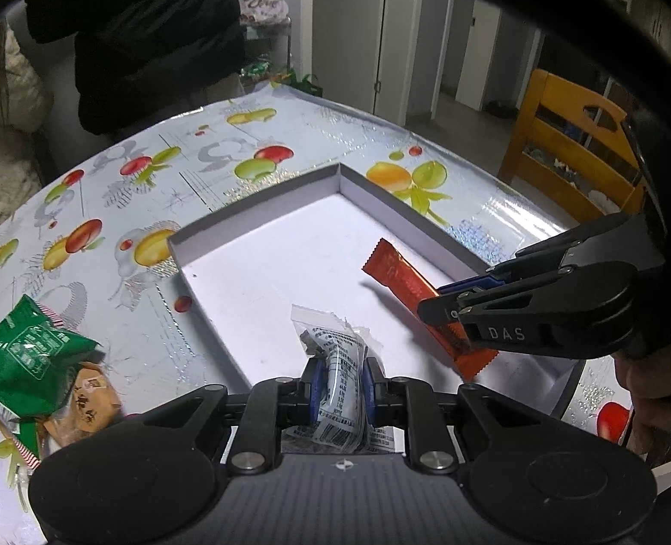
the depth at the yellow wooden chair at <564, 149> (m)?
Roughly 0.633 metres.
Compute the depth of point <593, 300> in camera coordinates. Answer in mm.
83 millimetres, roughly.
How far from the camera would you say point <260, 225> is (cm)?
It's about 31.0 centimetres away.
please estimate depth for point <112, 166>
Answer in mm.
I'd estimate 428 millimetres.
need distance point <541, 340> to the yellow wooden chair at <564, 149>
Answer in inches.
About 32.5 inches, straight-line.
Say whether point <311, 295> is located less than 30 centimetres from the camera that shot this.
Yes
